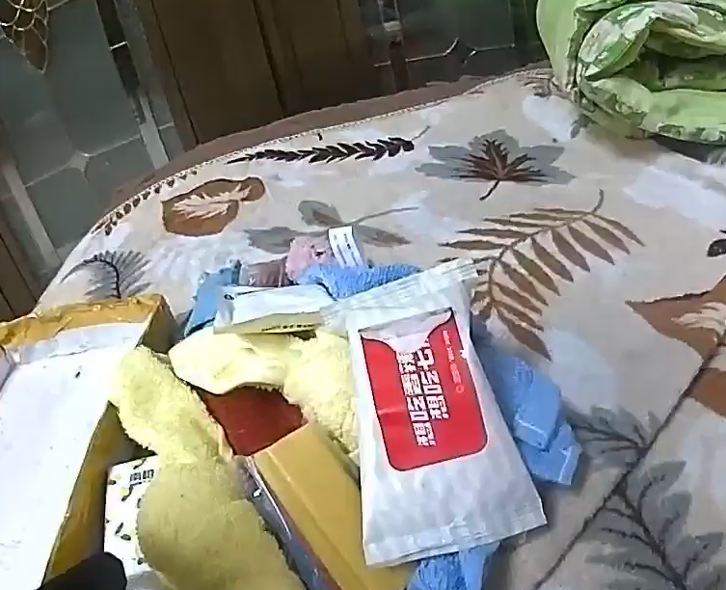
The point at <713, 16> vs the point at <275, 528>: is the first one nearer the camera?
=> no
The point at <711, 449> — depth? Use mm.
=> 245
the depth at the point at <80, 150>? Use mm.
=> 1206
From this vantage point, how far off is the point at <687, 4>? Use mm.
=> 404
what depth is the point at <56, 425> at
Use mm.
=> 374
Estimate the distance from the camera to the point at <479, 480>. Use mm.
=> 213
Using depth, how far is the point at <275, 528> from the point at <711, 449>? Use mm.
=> 207
